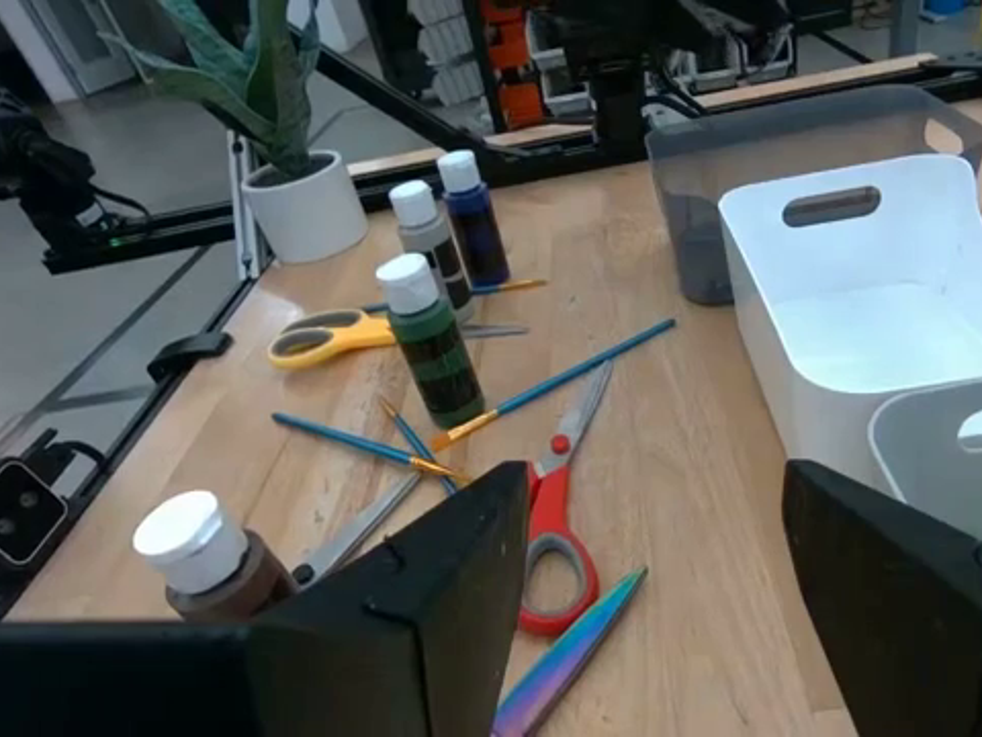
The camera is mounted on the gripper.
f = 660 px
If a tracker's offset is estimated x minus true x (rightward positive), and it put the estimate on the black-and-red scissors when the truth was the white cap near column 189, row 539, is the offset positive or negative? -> positive
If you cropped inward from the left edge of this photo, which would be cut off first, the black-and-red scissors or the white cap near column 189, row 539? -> the white cap
